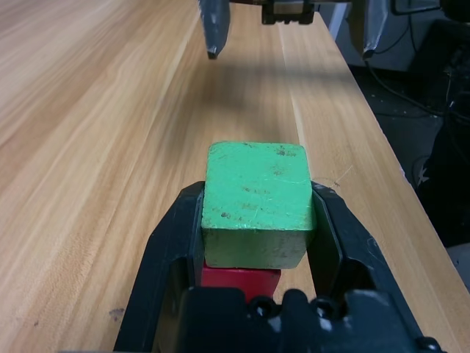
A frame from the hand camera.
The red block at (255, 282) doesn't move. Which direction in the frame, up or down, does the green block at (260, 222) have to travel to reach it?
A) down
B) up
A

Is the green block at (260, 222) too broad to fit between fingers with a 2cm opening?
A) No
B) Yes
B

